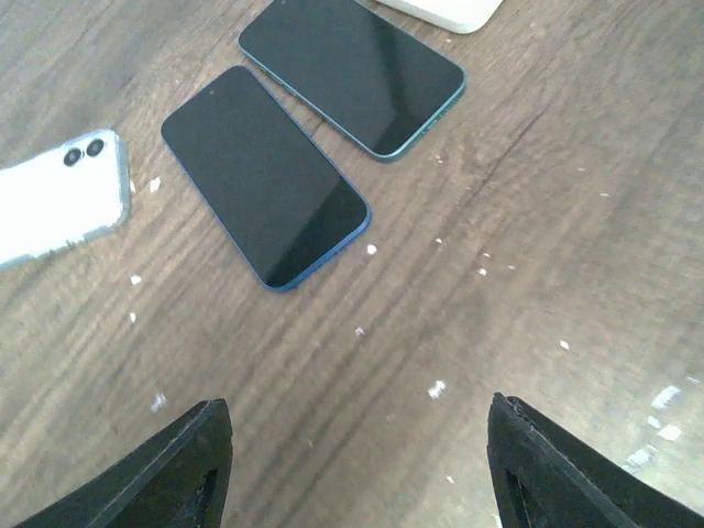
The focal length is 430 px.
how much to move the arm left or right and up or down so it lines up with the blue phone located at (x=372, y=79)
Give it in inches. right: 0.3; up: 2.6
How far apart are the jaw tips and the white case located at (x=57, y=206)? Give it in inches. Number only. 10.9
